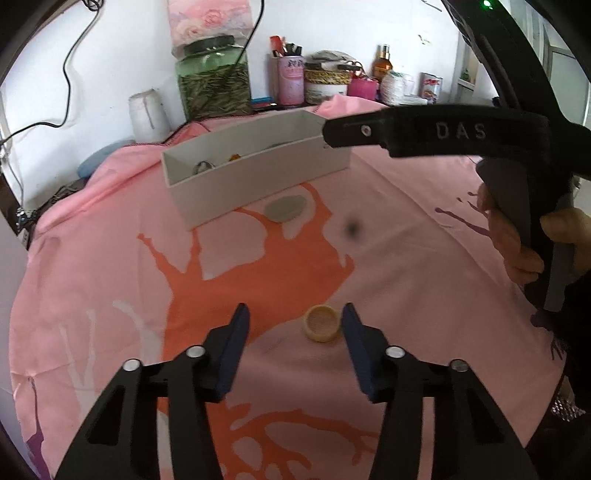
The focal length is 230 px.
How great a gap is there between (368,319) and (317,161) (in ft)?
0.504

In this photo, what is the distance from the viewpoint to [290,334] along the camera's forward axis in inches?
4.87

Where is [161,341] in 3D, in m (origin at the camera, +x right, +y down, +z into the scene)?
(-0.085, 0.057, 0.118)

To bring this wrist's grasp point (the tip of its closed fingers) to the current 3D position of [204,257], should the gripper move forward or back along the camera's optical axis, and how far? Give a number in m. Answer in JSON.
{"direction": "forward", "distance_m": 0.031}

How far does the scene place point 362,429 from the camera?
0.086 meters

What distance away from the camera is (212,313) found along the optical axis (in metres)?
0.133

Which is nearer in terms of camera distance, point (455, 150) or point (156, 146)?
point (455, 150)

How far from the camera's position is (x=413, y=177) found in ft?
0.749

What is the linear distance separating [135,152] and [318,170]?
25.1 centimetres

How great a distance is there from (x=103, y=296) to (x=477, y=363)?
28.4 cm

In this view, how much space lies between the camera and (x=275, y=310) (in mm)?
134

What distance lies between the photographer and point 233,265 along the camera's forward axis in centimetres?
15.7

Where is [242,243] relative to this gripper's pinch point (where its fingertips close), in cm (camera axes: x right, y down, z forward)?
(-4.1, -4.1, 4.0)

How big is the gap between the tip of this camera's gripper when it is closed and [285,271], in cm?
3.2

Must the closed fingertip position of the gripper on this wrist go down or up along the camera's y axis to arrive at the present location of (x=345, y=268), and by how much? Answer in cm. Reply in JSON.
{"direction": "up", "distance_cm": 2.3}

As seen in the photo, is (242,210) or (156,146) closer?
(242,210)

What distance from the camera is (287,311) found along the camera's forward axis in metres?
0.134

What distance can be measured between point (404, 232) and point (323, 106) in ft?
0.994

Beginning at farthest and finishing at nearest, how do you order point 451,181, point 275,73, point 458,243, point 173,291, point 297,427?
point 275,73, point 451,181, point 458,243, point 173,291, point 297,427

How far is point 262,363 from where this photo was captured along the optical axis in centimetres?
11.3

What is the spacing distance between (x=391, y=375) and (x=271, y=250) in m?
0.120

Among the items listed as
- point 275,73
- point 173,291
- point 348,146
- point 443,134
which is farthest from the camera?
point 275,73

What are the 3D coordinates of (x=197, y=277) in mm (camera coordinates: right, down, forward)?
(-70, 19, 150)

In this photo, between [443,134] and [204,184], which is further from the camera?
[204,184]

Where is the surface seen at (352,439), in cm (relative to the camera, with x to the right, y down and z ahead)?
(2.8, 9.5, 8.3)

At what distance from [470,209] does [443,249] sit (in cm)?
9.0

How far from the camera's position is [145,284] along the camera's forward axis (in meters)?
0.146
